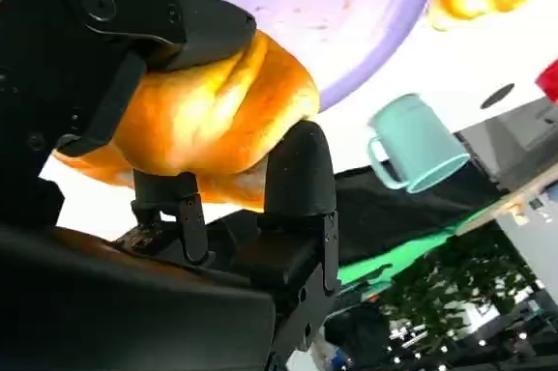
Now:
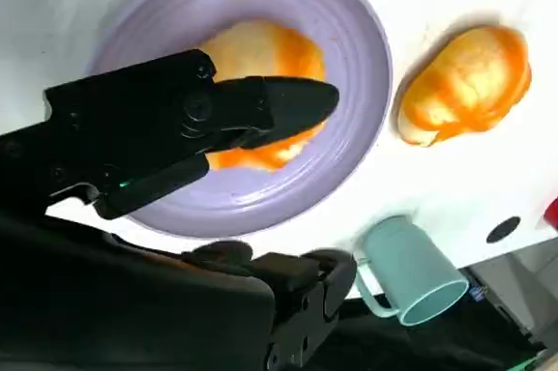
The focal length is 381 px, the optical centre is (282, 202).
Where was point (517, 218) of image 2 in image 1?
[511, 85]
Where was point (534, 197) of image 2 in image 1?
[532, 64]
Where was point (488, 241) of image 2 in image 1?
[482, 107]
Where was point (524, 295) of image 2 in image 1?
[493, 143]
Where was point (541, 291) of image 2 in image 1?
[509, 139]
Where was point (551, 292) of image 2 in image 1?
[518, 139]
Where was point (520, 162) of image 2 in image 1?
[529, 33]
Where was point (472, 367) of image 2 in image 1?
[447, 213]
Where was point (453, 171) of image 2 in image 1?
[466, 48]
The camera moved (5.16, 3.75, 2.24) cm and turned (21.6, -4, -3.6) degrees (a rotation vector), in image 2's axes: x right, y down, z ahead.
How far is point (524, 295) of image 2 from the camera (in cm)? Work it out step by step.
Same point in image 1: (493, 143)
Lens distortion: small
Corrected for the turn = (493, 143) rotated by (-21.6, 4, 3.6) degrees = (533, 304)
Shift in x = 533 - 524 = 9 px, too small to triangulate
Depth: about 164.6 cm
